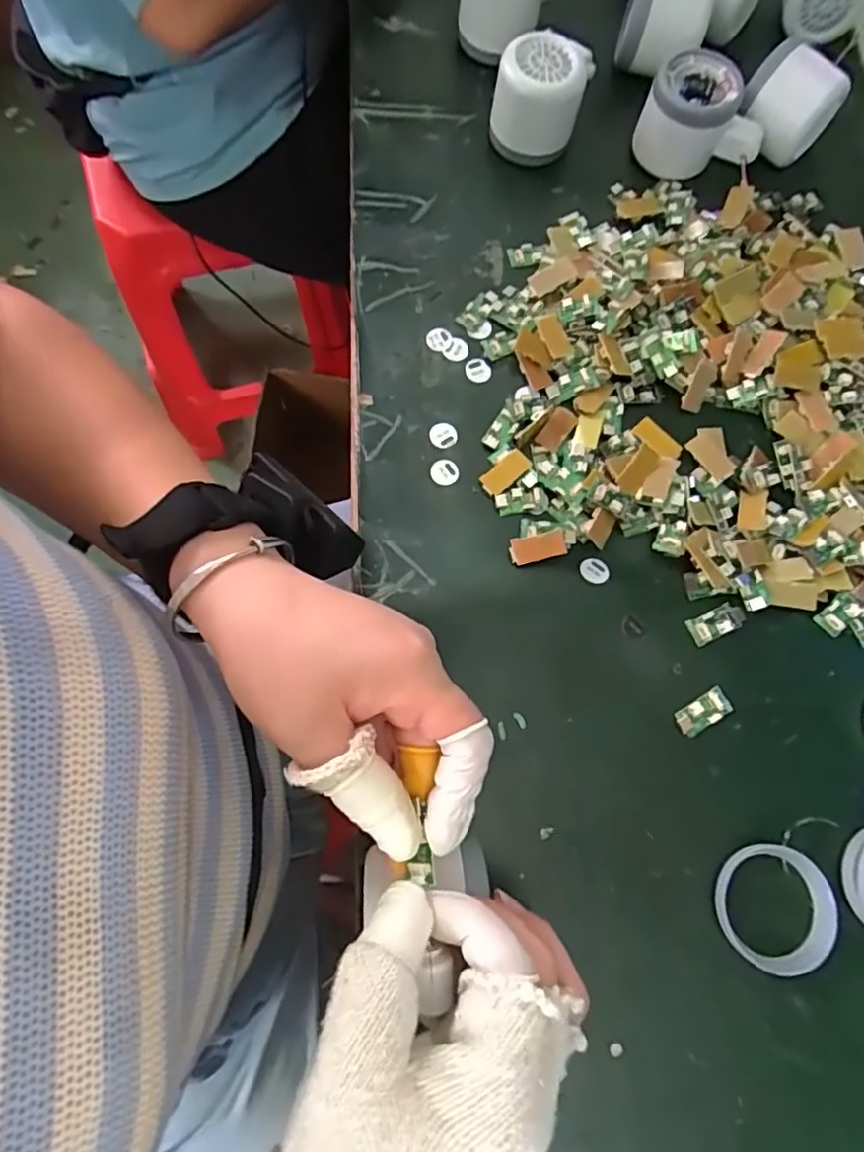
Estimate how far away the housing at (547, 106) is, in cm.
43.1
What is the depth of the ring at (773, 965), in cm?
31.6
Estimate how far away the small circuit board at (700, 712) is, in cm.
34.8
